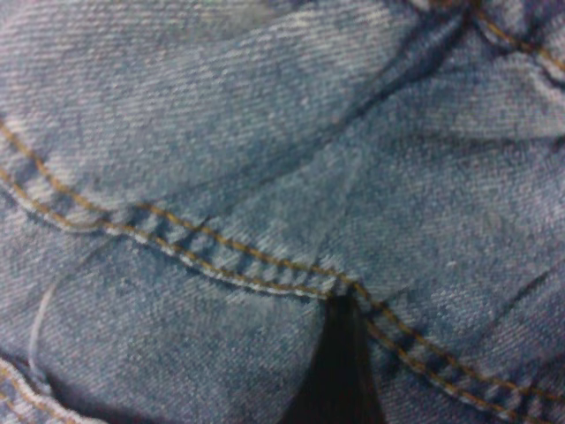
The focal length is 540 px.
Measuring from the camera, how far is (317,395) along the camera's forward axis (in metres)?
0.09

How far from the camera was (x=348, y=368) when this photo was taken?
96mm

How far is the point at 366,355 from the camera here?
0.10 m

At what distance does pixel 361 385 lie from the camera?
91 millimetres

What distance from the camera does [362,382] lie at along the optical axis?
0.303 feet

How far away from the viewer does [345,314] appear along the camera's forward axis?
114 mm

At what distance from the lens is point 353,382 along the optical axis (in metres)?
0.09

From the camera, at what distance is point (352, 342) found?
104 mm
